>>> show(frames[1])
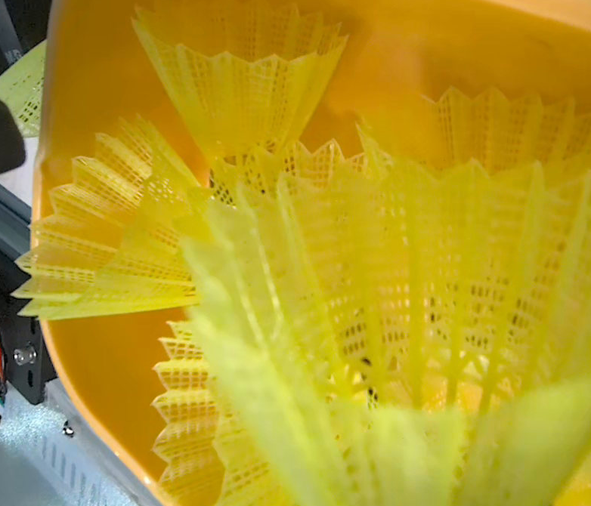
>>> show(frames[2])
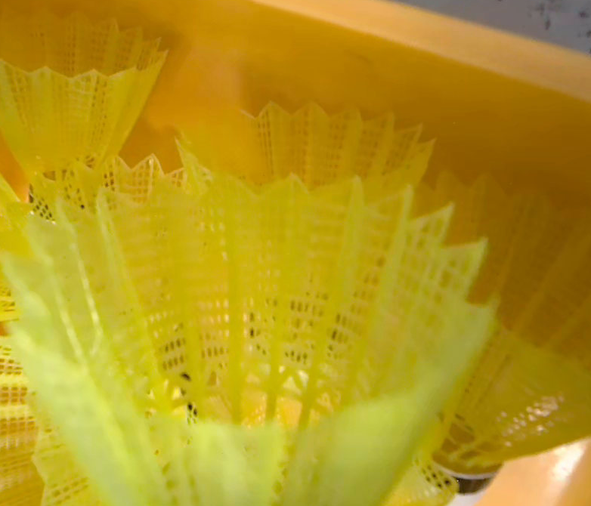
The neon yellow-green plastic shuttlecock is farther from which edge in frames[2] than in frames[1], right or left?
right
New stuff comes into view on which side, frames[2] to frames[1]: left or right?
left
